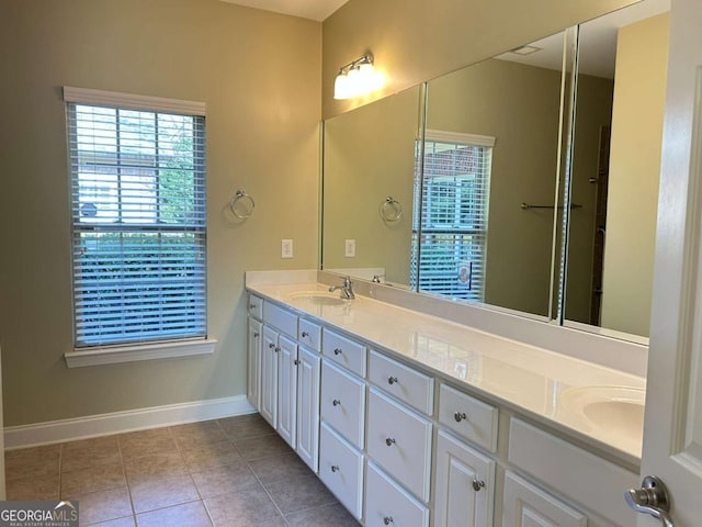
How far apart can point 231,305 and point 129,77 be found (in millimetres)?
1470

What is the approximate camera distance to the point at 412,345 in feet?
5.94

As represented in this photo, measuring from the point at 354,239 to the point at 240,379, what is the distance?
1207mm

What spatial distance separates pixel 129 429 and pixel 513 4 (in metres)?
3.00

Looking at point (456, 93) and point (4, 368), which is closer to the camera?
point (456, 93)

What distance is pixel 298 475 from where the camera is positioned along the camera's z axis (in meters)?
2.58

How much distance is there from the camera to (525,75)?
1.91 metres

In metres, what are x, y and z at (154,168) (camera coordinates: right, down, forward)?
(-1.16, -0.56, 2.99)

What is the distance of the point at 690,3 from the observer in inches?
29.0

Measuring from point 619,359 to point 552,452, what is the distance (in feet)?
1.80

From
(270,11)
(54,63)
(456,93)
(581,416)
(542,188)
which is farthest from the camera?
(270,11)

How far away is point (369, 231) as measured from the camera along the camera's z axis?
300 cm

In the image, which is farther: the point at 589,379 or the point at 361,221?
the point at 361,221

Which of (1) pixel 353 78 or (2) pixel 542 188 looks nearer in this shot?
(2) pixel 542 188

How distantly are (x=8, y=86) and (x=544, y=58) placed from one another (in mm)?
2601

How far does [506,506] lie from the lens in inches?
50.7

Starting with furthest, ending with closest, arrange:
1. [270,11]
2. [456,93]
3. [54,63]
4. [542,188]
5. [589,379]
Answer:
[270,11] → [54,63] → [456,93] → [542,188] → [589,379]

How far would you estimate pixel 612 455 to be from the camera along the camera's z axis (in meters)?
1.02

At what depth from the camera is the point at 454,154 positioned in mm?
2328

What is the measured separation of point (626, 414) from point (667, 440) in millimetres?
554

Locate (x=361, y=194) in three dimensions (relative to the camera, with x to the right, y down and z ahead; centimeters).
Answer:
(6, -42, 307)

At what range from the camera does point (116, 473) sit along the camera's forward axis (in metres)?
2.57

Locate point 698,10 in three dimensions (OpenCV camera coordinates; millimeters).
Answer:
(494, -360, 722)
